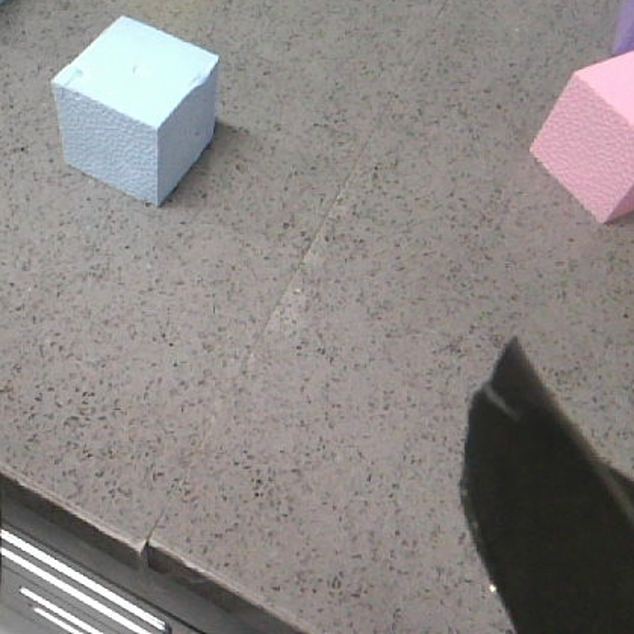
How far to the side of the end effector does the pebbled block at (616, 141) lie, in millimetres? right 200 mm
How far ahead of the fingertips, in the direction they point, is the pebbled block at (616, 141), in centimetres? around 27.8 cm
